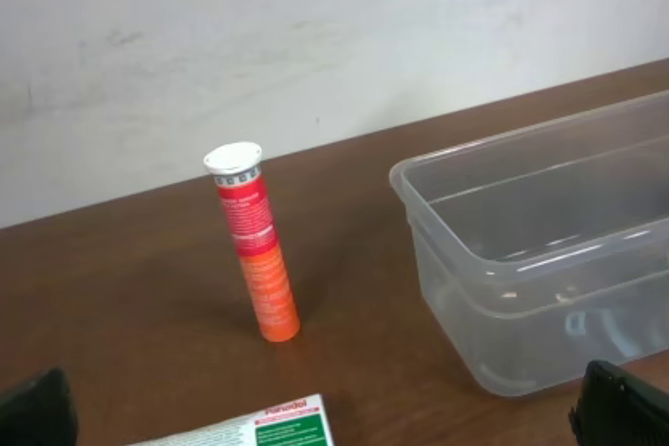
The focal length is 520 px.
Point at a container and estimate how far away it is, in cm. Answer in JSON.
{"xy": [547, 222], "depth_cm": 38.3}
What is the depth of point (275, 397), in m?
0.319
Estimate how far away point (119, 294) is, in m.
0.444
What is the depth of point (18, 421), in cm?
7.8
